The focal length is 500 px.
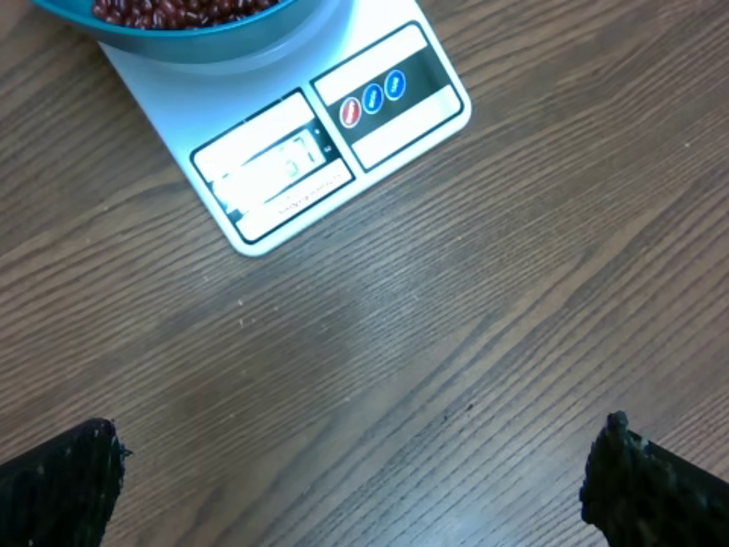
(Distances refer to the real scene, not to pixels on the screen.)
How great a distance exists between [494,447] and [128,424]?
20.5 centimetres

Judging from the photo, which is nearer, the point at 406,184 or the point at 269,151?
the point at 269,151

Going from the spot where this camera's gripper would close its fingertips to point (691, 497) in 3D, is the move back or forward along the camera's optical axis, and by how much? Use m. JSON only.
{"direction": "back", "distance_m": 0.027}

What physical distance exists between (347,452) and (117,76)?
242 millimetres

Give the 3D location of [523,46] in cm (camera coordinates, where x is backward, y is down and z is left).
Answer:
(-29.4, -13.6, -9.5)

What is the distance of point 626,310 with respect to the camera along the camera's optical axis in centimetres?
29.9

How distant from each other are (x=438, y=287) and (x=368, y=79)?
121 millimetres

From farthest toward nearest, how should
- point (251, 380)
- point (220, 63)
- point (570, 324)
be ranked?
point (570, 324)
point (251, 380)
point (220, 63)

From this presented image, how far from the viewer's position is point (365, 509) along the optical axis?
27.8 centimetres

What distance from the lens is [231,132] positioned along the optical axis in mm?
253

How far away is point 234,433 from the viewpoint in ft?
0.885

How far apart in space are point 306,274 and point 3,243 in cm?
16.0

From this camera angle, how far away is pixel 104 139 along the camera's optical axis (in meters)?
0.265

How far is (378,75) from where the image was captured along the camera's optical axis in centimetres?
26.3

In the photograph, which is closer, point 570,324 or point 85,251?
point 85,251

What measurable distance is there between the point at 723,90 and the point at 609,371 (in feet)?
0.631

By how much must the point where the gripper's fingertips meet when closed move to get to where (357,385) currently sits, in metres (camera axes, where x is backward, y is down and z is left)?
(-0.183, 0.029, 0.003)

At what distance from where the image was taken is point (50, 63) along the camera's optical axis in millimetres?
262

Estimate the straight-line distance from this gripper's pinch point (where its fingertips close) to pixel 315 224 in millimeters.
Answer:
194

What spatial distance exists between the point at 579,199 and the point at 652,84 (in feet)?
0.289

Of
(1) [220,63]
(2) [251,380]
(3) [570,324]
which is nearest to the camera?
(1) [220,63]

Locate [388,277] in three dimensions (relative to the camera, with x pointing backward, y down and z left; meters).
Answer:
(-0.282, 0.002, -0.013)

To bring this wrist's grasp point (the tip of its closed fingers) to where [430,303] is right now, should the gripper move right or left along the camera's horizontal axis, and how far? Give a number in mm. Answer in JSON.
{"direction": "right", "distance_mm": 39}

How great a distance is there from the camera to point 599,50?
0.984ft

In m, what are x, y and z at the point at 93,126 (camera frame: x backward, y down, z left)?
(-0.264, -0.079, 0.146)

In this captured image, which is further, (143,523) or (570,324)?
(570,324)

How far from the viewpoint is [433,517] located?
28.2 centimetres
